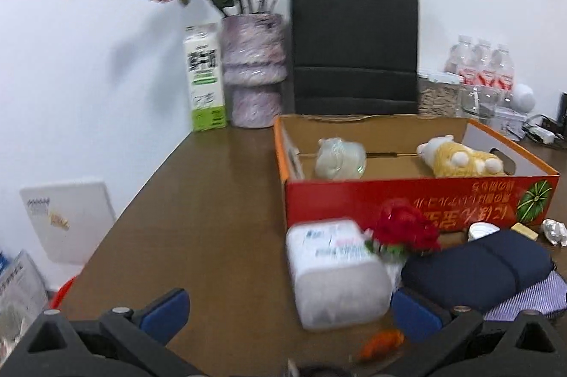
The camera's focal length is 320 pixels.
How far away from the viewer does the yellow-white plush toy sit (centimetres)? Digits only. 35.7
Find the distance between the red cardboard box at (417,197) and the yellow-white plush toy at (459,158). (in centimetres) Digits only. 13.9
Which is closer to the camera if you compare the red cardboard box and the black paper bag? red cardboard box
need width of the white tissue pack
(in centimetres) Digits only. 6.6
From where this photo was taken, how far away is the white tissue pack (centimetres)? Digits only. 21.1
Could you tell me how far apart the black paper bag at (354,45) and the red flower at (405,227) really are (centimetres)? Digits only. 47.5
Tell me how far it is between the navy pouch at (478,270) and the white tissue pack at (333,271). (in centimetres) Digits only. 10.6
